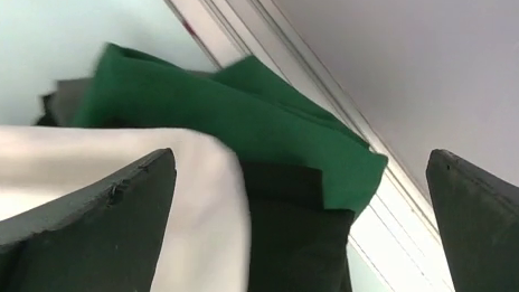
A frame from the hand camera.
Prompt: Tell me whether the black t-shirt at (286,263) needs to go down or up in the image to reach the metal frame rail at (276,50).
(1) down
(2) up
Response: 2

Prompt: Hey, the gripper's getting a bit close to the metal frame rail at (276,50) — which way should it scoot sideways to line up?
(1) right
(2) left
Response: 2

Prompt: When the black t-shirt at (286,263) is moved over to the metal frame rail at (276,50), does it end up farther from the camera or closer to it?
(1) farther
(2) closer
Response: 1

